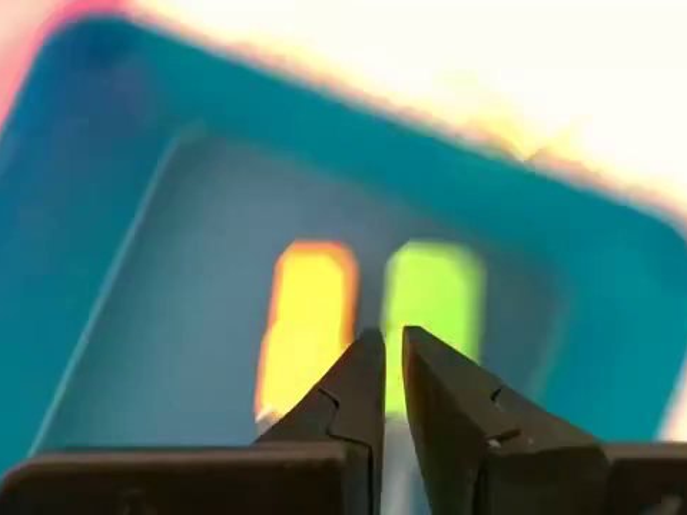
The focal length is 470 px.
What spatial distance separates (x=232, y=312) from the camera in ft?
0.590

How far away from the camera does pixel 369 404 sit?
2.69 inches

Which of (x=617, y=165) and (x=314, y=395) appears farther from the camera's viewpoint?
(x=617, y=165)

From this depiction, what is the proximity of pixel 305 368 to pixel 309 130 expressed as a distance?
87 mm

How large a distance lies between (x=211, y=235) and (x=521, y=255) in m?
0.120

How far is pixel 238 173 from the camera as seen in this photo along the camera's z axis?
186 millimetres

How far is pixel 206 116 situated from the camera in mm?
186

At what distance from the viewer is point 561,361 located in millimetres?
168

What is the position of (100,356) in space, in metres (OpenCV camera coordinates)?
(-0.096, 0.039, 0.182)

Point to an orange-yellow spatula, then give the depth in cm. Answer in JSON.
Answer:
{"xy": [305, 322], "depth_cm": 16.7}

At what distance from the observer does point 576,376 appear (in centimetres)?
16.6

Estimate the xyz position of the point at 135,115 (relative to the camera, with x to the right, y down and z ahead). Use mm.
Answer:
(-82, -56, 183)

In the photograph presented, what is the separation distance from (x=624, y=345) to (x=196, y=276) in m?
0.159

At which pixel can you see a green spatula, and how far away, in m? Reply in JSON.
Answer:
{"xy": [434, 292], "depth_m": 0.168}

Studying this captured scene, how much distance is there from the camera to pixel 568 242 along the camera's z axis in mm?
166

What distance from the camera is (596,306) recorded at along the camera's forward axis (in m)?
0.168

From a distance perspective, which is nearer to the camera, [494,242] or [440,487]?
[440,487]

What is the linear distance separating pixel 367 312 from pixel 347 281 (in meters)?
0.014
